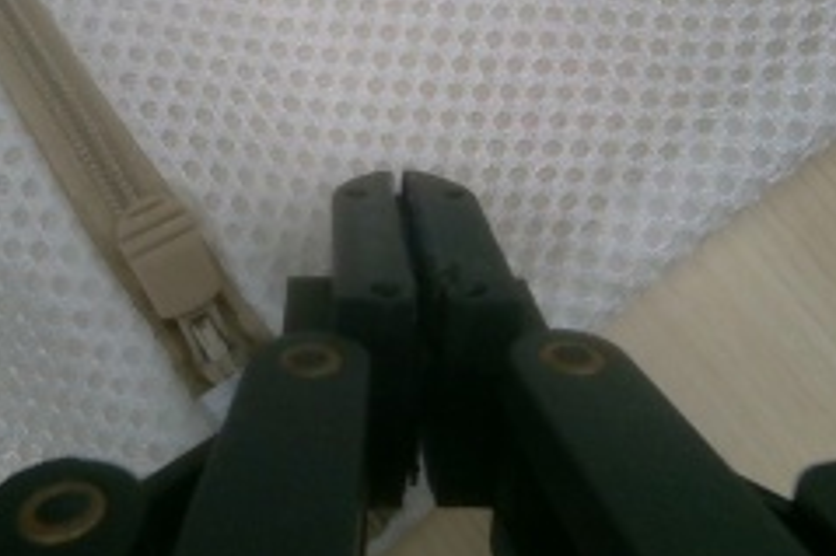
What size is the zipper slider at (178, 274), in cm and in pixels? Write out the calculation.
True size ≈ 2.5 cm
Endpoints: (140, 201), (230, 375)
Size in pixels = sqrt((230 - 140)^2 + (375 - 201)^2) = 196 px
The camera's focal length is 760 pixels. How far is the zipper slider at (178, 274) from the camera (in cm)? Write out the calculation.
Distance from the camera = focal length * true size / size in pixels = 760 * 2.5 / 196 = 9.7 cm
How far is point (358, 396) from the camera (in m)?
0.064
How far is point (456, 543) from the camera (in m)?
0.098
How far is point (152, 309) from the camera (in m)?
0.097
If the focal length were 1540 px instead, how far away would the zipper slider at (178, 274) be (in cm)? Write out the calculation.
Distance from the camera = focal length * true size / size in pixels = 1540 * 2.5 / 196 = 19.6 cm
